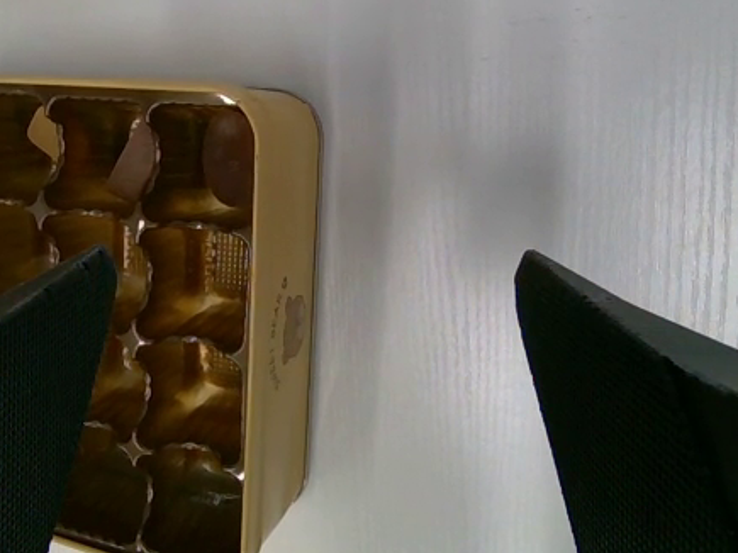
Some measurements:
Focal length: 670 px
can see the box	True.
